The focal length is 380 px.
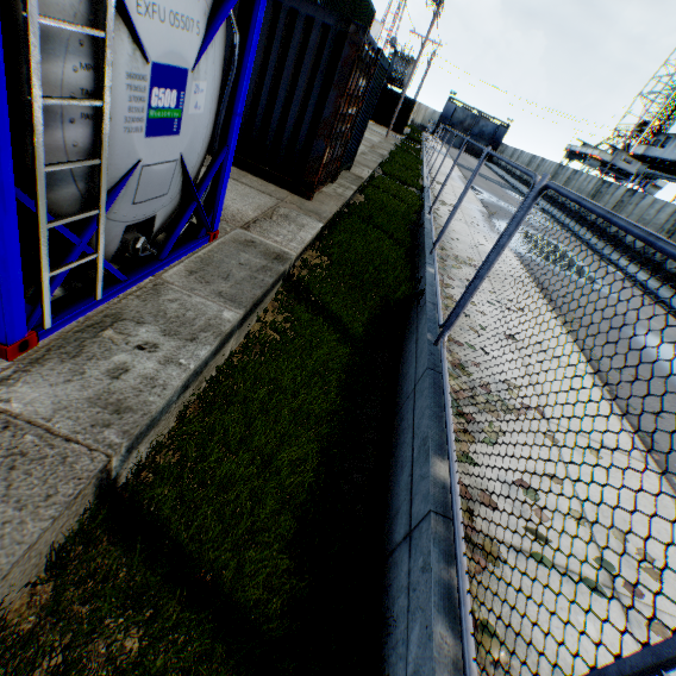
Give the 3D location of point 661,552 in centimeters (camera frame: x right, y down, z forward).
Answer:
(285, 190, 338)

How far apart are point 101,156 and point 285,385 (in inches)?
103

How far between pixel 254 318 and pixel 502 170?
212 feet

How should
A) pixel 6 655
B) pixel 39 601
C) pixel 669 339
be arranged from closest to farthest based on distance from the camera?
pixel 6 655 → pixel 39 601 → pixel 669 339

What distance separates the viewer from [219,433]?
11.1 feet

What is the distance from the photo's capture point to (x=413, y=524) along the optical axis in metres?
2.99

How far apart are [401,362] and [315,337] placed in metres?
1.48

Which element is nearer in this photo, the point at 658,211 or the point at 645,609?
the point at 645,609

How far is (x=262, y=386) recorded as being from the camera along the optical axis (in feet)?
13.5

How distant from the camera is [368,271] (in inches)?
242

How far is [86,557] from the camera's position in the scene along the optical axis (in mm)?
2083

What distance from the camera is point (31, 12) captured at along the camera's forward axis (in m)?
1.71

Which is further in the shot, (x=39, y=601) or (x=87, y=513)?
(x=87, y=513)

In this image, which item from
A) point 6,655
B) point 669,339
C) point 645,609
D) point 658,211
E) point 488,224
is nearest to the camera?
point 6,655

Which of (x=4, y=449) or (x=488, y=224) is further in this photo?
(x=488, y=224)

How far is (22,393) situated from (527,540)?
3662 mm

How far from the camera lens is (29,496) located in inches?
76.7

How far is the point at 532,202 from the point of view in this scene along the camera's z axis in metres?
3.76

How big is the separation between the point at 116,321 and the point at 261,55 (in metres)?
6.14

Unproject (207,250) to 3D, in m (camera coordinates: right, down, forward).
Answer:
(-1.59, -1.07, 4.64)

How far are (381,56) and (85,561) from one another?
10.4 m

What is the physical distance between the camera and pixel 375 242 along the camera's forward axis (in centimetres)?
758

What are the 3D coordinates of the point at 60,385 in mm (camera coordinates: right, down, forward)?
(-1826, 308, 2502)
